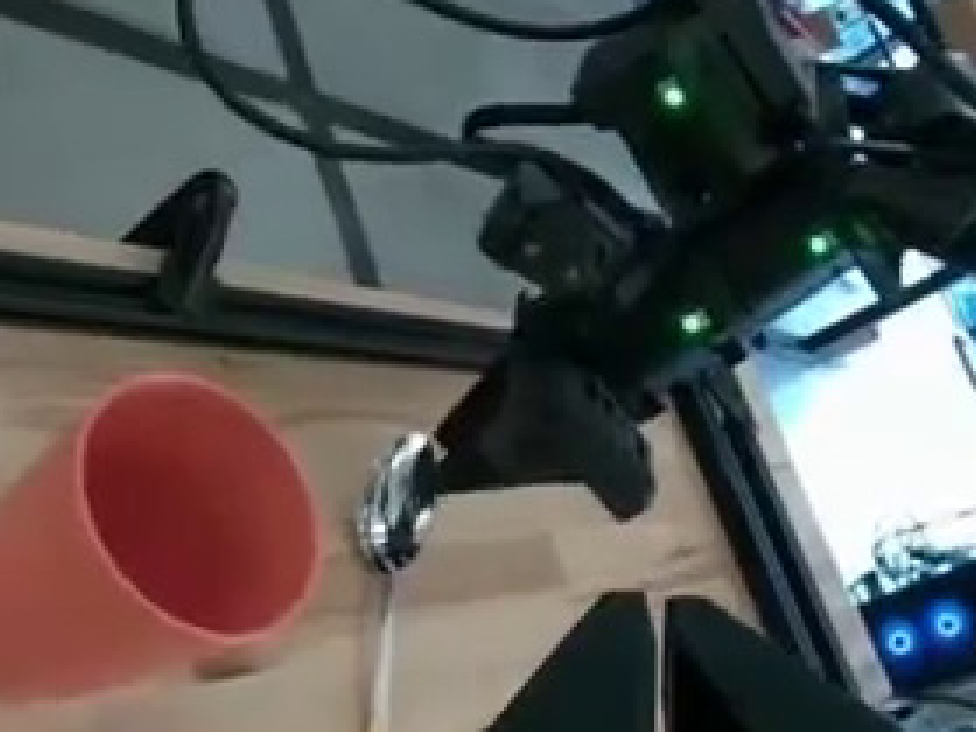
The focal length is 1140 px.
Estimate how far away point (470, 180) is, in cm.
247.7
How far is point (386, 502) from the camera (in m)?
0.511
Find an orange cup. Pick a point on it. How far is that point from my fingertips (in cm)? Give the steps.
Where the fingertips would meet: at (673, 654), depth ~ 11.0 cm
Orange cup: at (183, 509), depth ~ 35.0 cm
Forward = object depth - fingertip depth = 35.0 - 11.0 = 24.0 cm
Right of the fingertips ~ -12.9 cm
Down from the fingertips ~ -0.2 cm
Straight-line distance = sqrt(forward**2 + right**2 + down**2) = sqrt(24.0**2 + (-12.9)**2 + (-0.2)**2) = 27.2 cm
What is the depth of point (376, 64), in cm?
237.1
